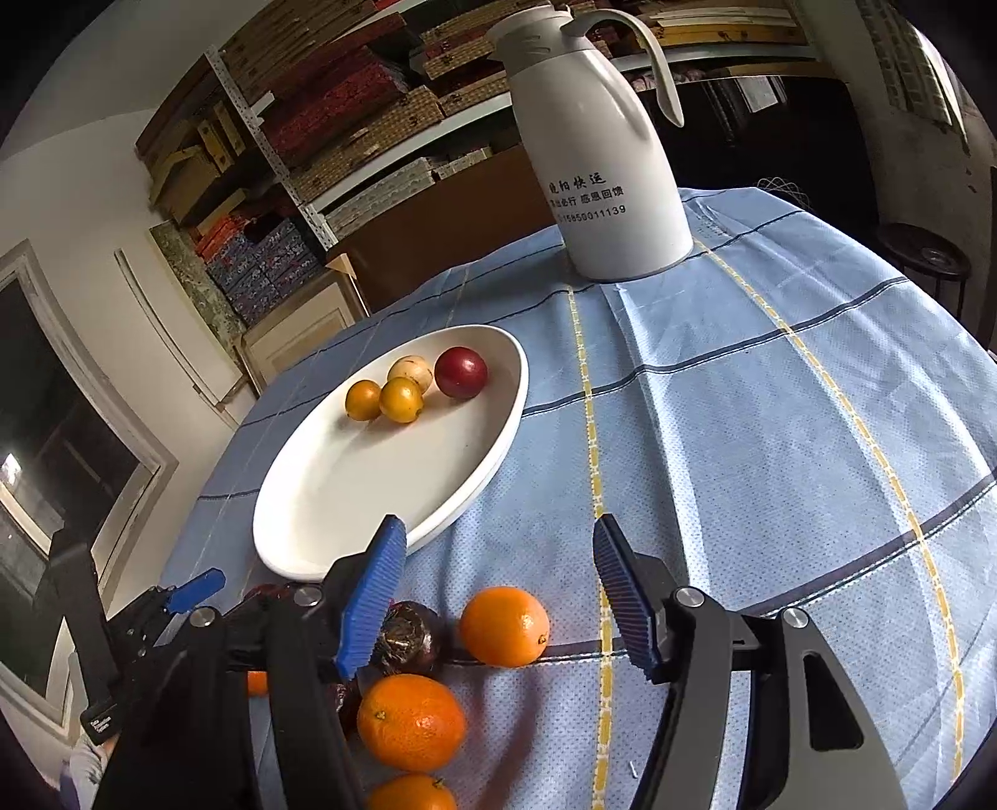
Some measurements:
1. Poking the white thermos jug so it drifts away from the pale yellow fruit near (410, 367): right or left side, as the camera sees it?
Left.
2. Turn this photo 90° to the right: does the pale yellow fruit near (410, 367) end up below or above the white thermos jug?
Above.
